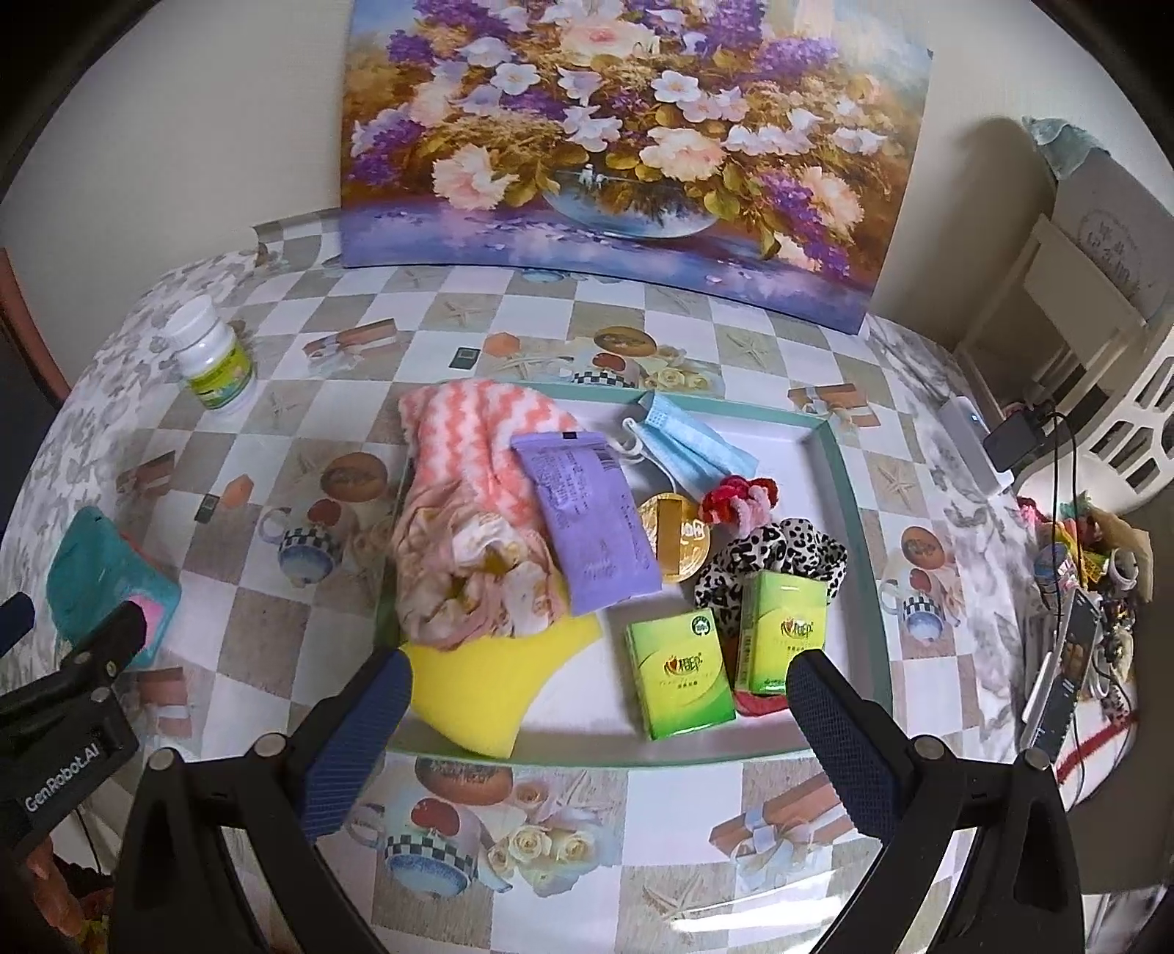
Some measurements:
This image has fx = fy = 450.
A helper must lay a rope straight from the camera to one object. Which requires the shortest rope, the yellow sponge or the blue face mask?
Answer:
the yellow sponge
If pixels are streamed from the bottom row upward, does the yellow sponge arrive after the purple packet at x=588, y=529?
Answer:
no
